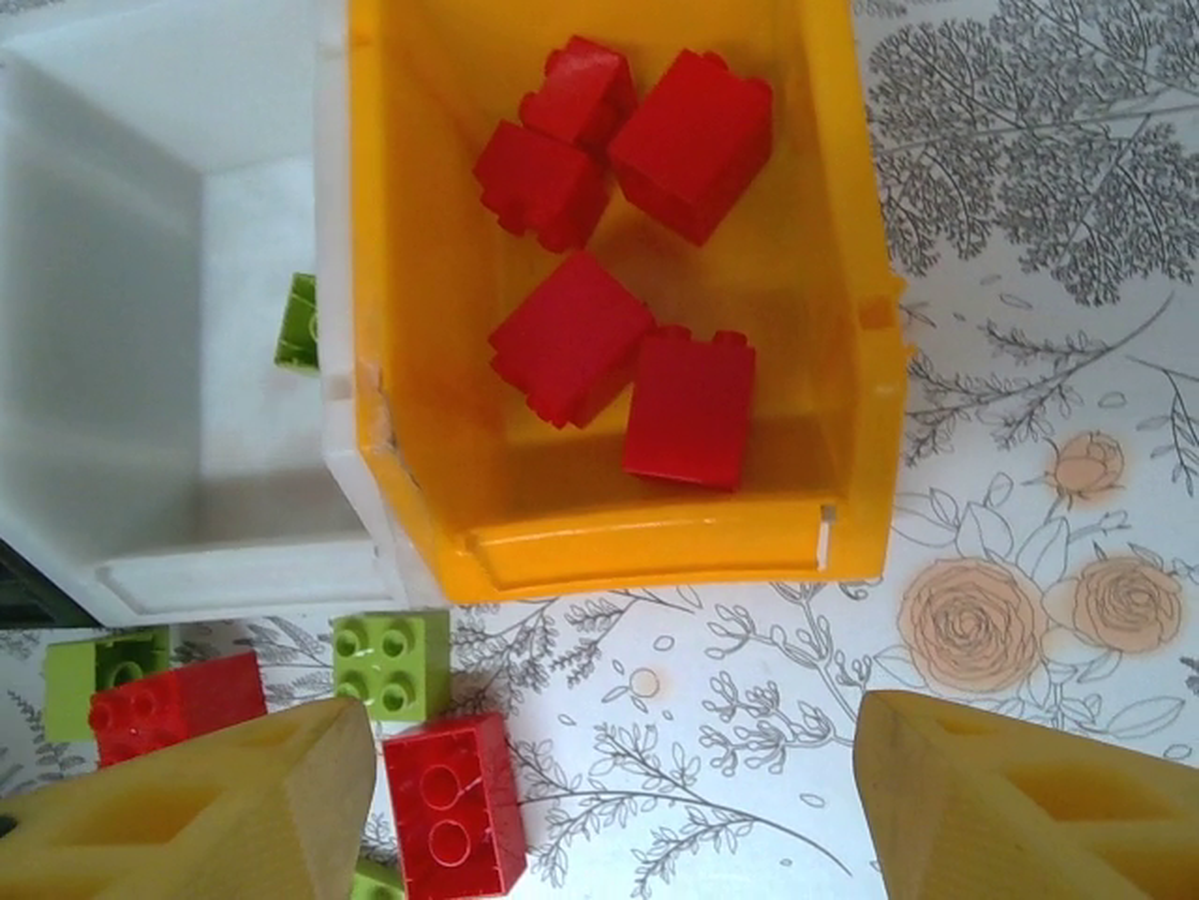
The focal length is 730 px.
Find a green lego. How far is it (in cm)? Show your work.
Location: (390, 660)
Endpoints: (332, 667), (450, 667)
Apparent size = 450 - 332 = 118 px
Real size ~ 3.7 cm
Distance = focal length * real size / apparent size = 730 * 3.7 / 118 = 22.9 cm
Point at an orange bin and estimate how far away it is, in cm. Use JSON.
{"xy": [853, 282], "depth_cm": 15.1}
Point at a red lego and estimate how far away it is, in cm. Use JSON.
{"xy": [452, 809], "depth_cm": 21.4}
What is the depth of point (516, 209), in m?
0.225
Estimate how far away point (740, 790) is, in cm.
21.8
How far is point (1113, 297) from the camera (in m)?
0.212
